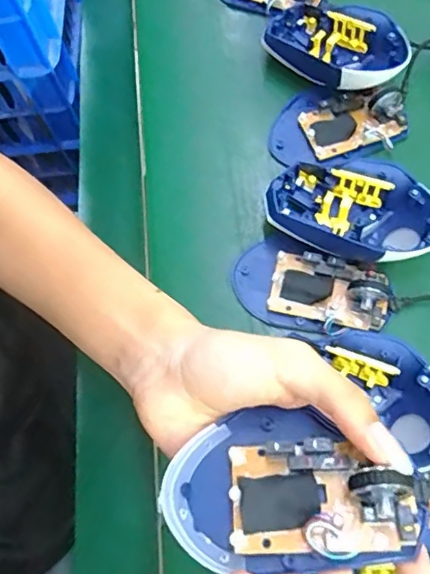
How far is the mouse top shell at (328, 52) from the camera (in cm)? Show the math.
Endpoints: (263, 47), (410, 47)
Physical span ≈ 12.2 cm
Span in the image = 410 - 263 = 147 px
Focal length ≈ 550 px
Depth = focal length * physical span / span in the image = 550 * 12.2 / 147 = 45.6 cm
